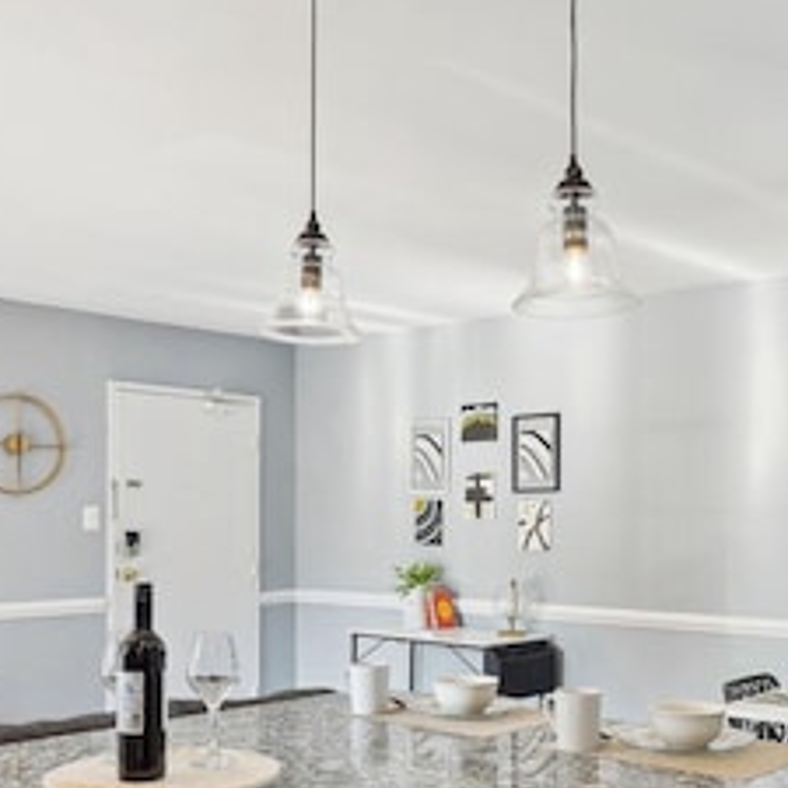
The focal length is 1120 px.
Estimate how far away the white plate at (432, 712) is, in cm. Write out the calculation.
Edges: (394, 705), (512, 712)
Real span ≈ 26.8 cm
Apparent span = √((512 - 394)² + (712 - 705)²) = 118 px
Depth = focal length × real span / apparent span = 1120 × 26.8 / 118 = 254.4 cm
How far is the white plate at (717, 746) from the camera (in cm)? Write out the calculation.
Edges: (604, 740), (756, 740)
Real span ≈ 29.8 cm
Apparent span = 756 - 604 = 152 px
Depth = focal length × real span / apparent span = 1120 × 29.8 / 152 = 219.6 cm
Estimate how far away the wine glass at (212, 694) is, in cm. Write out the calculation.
Edges: (212, 631), (212, 765)
Real span ≈ 22.0 cm
Apparent span = 765 - 631 = 134 px
Depth = focal length × real span / apparent span = 1120 × 22.0 / 134 = 183.9 cm
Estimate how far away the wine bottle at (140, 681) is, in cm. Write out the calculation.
Edges: (142, 581), (140, 783)
Real span ≈ 31.3 cm
Apparent span = √((142 - 140)² + (783 - 581)²) = 202 px
Depth = focal length × real span / apparent span = 1120 × 31.3 / 202 = 173.5 cm
